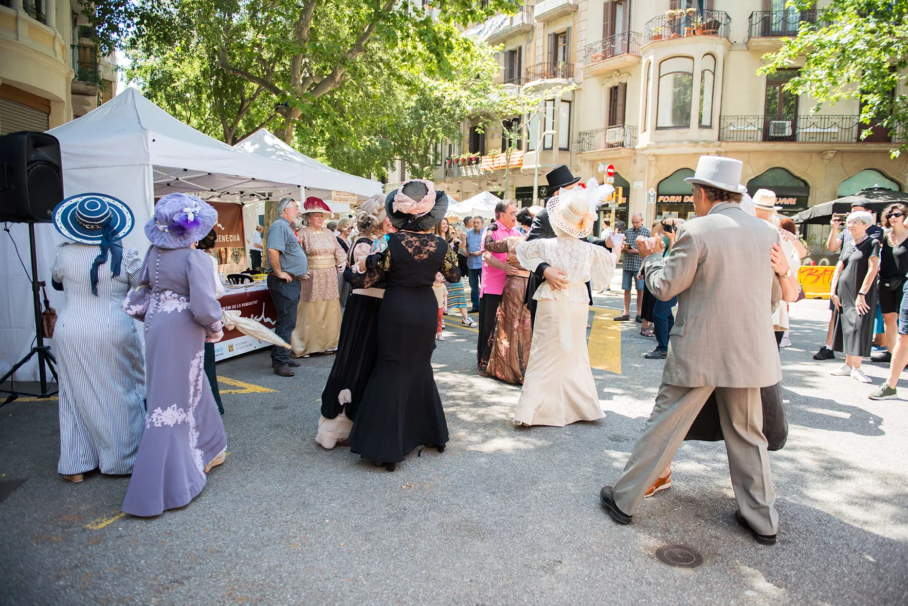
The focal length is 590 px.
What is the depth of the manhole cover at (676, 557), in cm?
295.3
